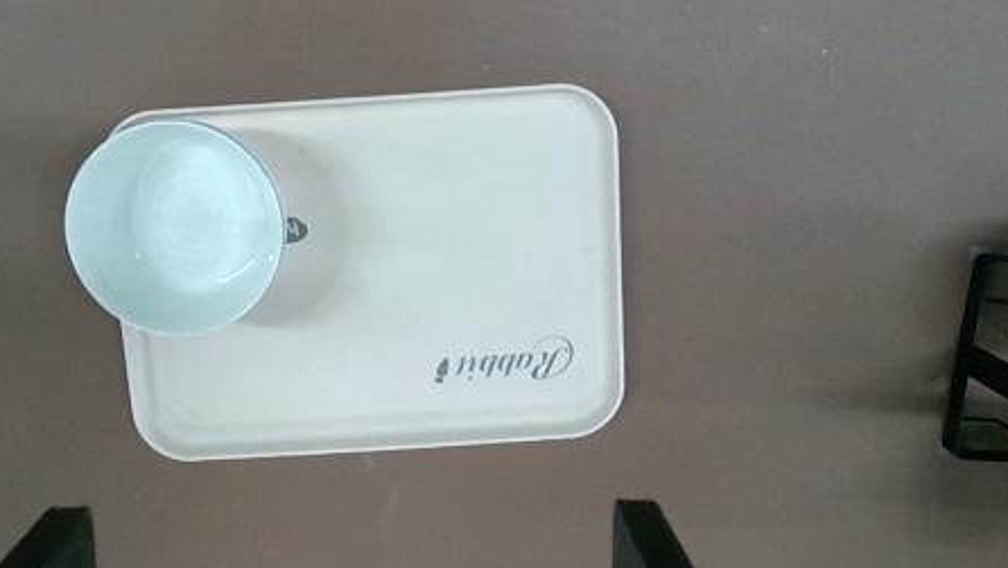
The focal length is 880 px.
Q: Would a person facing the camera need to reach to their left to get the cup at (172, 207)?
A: no
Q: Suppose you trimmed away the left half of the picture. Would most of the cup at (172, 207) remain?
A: no
